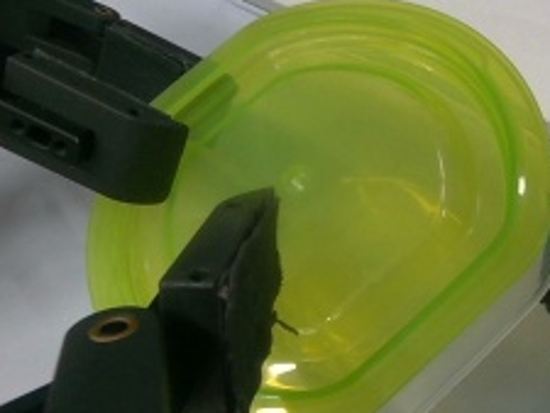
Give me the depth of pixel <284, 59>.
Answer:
~139mm.
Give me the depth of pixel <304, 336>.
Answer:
~112mm.
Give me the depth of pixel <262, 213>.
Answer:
~93mm.
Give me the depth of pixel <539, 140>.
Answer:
~100mm.
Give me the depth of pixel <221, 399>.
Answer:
~75mm.
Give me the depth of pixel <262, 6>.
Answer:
~269mm.
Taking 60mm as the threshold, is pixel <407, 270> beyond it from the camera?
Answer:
Yes.
